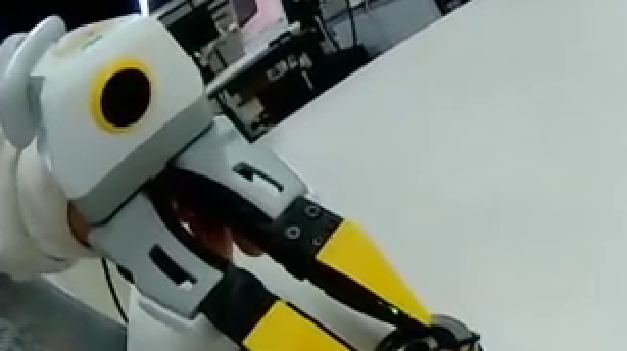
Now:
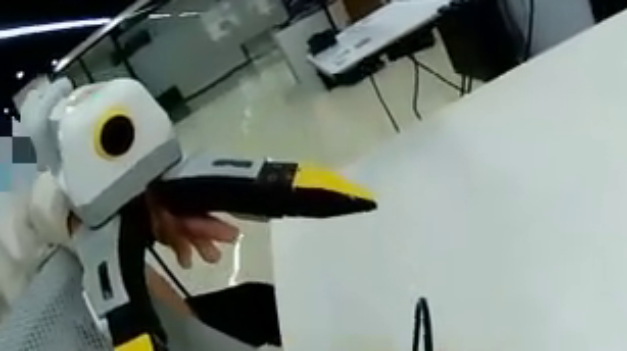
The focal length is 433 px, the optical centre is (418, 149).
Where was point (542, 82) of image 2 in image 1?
[355, 84]
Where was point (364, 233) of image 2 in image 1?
hidden
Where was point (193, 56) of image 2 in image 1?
hidden
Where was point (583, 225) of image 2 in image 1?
[353, 162]
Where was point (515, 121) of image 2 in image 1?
[325, 115]
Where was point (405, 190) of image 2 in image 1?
hidden
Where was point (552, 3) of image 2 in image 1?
hidden
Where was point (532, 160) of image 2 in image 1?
[329, 135]
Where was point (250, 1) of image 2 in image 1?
hidden
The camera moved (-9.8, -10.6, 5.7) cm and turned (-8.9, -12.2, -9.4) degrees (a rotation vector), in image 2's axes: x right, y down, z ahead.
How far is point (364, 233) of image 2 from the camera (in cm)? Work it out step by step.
Same point in image 1: hidden, so can't triangulate
Depth: about 41.6 cm
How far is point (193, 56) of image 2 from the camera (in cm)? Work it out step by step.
Same point in image 1: hidden, so can't triangulate
Depth: about 495.9 cm
